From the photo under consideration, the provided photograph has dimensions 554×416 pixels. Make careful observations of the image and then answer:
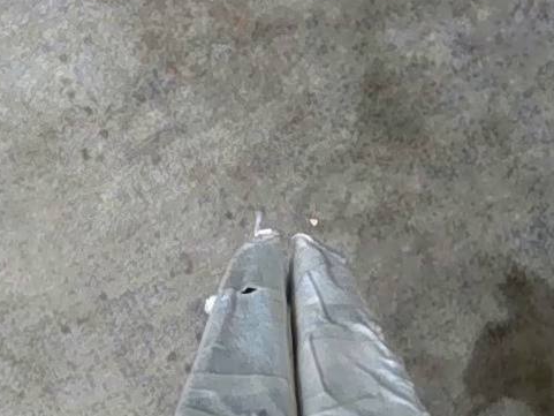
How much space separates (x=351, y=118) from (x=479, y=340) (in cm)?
18.9

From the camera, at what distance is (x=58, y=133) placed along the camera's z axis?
542mm

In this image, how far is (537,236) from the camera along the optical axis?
563 millimetres

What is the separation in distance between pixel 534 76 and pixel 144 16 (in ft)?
0.937

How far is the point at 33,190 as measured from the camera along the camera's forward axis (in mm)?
538

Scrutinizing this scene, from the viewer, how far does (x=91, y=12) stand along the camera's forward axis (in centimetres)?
54.8

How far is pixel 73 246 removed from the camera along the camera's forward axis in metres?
0.538

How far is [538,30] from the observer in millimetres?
570

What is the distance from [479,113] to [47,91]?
0.314 metres

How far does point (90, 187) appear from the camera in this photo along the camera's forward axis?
54.2 cm

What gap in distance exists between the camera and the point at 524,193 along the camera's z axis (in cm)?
56.4

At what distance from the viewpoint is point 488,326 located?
55.8cm

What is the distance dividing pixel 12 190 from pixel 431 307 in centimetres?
32.0

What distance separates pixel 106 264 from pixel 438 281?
24.5 cm

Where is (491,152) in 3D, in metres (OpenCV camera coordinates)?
(0.154, -0.038, 0.564)

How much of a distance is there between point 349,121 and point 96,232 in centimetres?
20.2

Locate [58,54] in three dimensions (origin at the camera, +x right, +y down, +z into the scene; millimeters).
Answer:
(-160, -110, 545)

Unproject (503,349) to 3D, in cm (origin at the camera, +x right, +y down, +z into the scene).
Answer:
(16.7, 10.6, 55.8)
